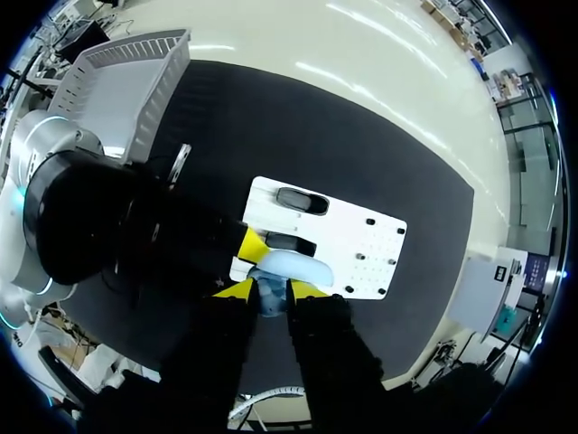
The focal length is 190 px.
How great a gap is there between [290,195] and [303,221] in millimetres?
51

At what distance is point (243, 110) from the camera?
25.9cm

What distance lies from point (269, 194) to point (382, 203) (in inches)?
7.78

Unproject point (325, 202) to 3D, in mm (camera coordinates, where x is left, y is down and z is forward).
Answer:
(-62, -11, 246)

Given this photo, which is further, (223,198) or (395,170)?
(395,170)

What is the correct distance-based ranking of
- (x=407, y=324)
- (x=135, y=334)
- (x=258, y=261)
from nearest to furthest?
(x=258, y=261), (x=135, y=334), (x=407, y=324)

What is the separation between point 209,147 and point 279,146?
10.2 cm

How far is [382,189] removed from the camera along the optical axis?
29.9 centimetres

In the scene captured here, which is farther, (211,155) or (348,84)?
(348,84)

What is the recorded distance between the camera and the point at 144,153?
0.739 ft

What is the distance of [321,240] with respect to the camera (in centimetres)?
28.1

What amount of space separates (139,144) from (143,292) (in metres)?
0.236

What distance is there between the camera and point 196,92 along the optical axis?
0.806ft

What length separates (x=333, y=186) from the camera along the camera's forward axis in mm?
284

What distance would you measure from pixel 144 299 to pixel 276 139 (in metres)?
0.342

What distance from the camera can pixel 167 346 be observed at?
9.77 inches

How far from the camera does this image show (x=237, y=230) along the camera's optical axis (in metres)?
0.114

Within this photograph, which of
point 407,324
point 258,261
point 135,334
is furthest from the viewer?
point 407,324

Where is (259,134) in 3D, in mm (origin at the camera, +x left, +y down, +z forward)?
(27, -113, 264)

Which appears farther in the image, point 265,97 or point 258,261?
point 265,97

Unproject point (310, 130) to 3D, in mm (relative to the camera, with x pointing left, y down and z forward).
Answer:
(-49, -125, 276)

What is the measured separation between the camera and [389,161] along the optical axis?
300 millimetres

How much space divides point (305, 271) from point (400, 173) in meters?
0.315
